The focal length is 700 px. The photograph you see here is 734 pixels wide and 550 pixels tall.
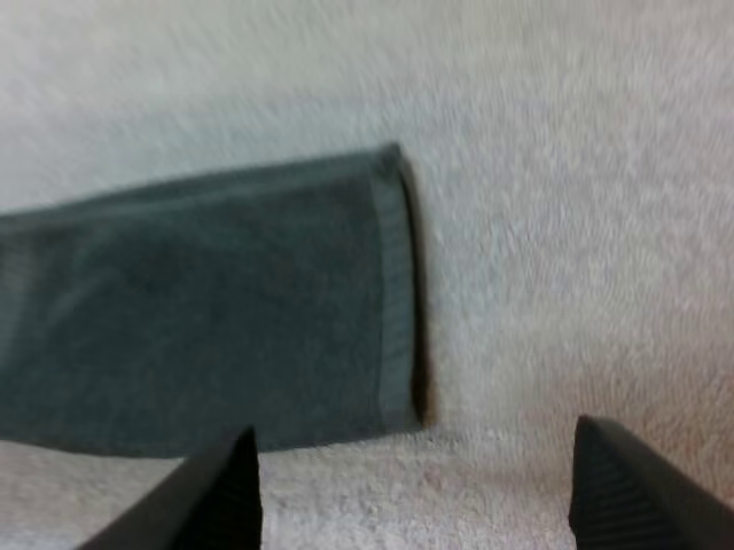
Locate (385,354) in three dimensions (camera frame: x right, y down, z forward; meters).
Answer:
(0.005, 0.033, 0.328)

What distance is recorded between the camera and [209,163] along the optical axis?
39.8 cm

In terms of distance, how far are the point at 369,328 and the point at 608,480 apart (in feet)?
0.764

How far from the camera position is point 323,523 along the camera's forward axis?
1.058 feet

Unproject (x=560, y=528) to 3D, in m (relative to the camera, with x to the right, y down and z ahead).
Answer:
(0.076, 0.101, 0.291)

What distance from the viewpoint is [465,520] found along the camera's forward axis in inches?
11.96

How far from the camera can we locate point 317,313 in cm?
34.5

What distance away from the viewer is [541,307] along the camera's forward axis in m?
0.318

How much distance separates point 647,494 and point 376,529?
24.1 cm

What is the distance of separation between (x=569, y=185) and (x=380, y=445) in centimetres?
15.0

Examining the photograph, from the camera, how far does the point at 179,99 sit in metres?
0.418

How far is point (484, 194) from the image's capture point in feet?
1.117

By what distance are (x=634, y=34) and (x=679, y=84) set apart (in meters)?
0.035

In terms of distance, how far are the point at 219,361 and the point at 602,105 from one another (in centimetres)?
22.6

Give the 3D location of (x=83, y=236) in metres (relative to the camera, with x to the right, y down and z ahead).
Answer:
(-0.171, -0.029, 0.411)

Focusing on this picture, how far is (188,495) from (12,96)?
1.493ft

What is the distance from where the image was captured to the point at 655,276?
306 millimetres

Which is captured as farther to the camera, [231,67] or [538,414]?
[231,67]

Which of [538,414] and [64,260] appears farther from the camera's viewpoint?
[64,260]

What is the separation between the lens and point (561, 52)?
34.9 centimetres
